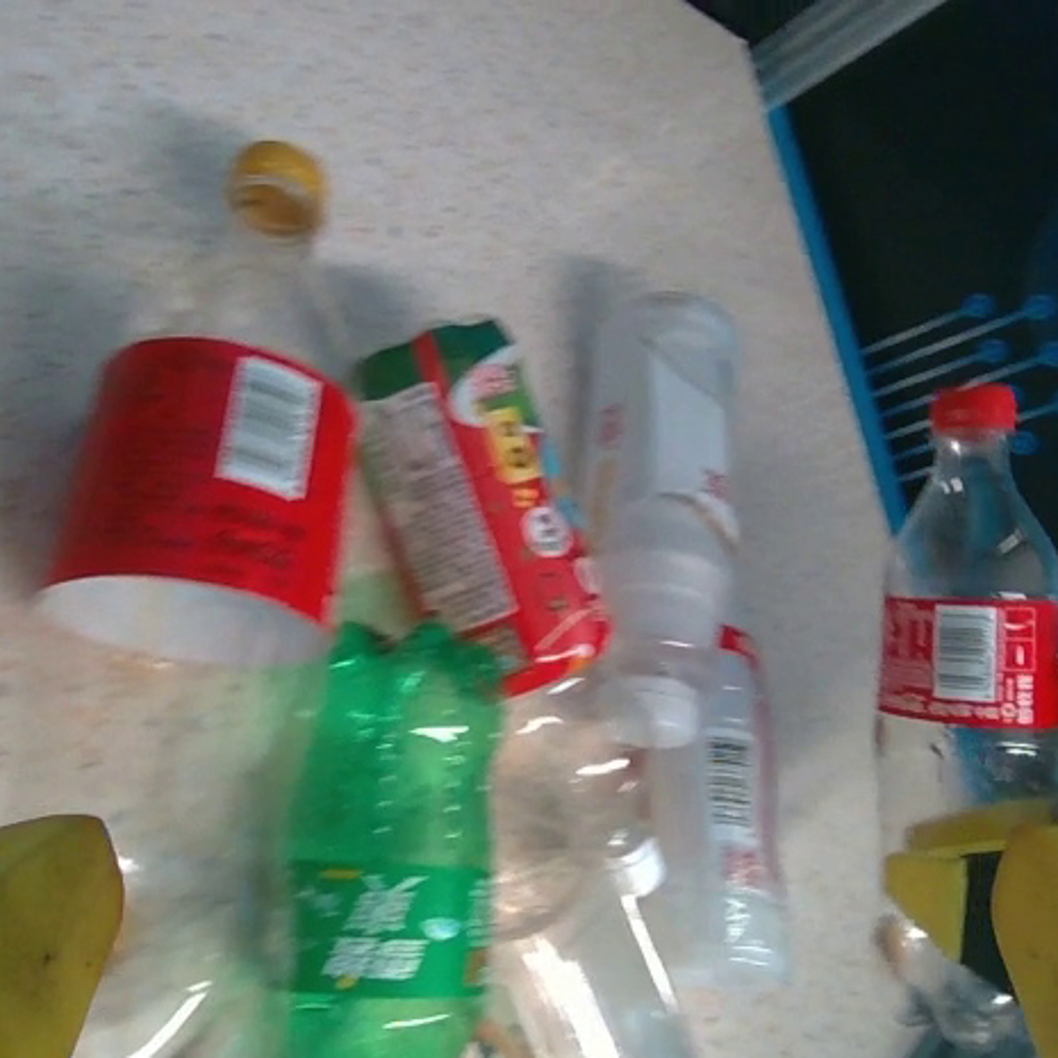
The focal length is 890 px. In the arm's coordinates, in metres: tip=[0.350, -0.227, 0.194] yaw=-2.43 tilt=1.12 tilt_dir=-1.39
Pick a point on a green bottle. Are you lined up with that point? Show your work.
Green bottle: pixel (387, 813)
Going straight down, the gripper lands at: (5, 898)
Gap right in the image ~ 0.072 m
Gap up in the image ~ 0.024 m
Image right, in the arm's axes = (cos(yaw), sin(yaw)) = (cos(-2.43), sin(-2.43)) = (-0.757, -0.653)
Image up, in the arm's axes = (-sin(yaw), cos(yaw)) = (0.653, -0.757)
Move = gap right * image right + gap up * image up = 0.072 * (-0.757, -0.653) + 0.024 * (0.653, -0.757) = (-0.039, -0.065) m
Target = tip + move = (0.350, -0.227) + (-0.039, -0.065) = (0.311, -0.292) m
Distance to move = sqrt((-0.039)**2 + (-0.065)**2) = 0.076 m
Lined up (within 0.02 m)? 0.076 >= 0.02, so no
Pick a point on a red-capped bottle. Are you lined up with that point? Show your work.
Red-capped bottle: pixel (974, 658)
Going straight down, the gripper lands at: (5, 898)
Gap right in the image ~ 0.254 m
Gap up in the image ~ 0.086 m
Image right, in the arm's axes = (cos(yaw), sin(yaw)) = (cos(-2.43), sin(-2.43)) = (-0.757, -0.653)
Image up, in the arm's axes = (-sin(yaw), cos(yaw)) = (0.653, -0.757)
Move = gap right * image right + gap up * image up = 0.254 * (-0.757, -0.653) + 0.086 * (0.653, -0.757) = (-0.136, -0.231) m
Target = tip + move = (0.350, -0.227) + (-0.136, -0.231) = (0.214, -0.458) m
Distance to move = sqrt((-0.136)**2 + (-0.231)**2) = 0.268 m
Lined up (within 0.02 m)? 0.268 >= 0.02, so no
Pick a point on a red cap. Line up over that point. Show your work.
Red cap: pixel (984, 408)
Going straight down, the gripper lands at: (5, 898)
Gap right in the image ~ 0.251 m
Gap up in the image ~ 0.181 m
Image right, in the arm's axes = (cos(yaw), sin(yaw)) = (cos(-2.43), sin(-2.43)) = (-0.757, -0.653)
Image up, in the arm's axes = (-sin(yaw), cos(yaw)) = (0.653, -0.757)
Move = gap right * image right + gap up * image up = 0.251 * (-0.757, -0.653) + 0.181 * (0.653, -0.757) = (-0.072, -0.301) m
Target = tip + move = (0.350, -0.227) + (-0.072, -0.301) = (0.278, -0.528) m
Distance to move = sqrt((-0.072)**2 + (-0.301)**2) = 0.309 m
Lined up already (within 0.02 m)? 0.309 >= 0.02, so no
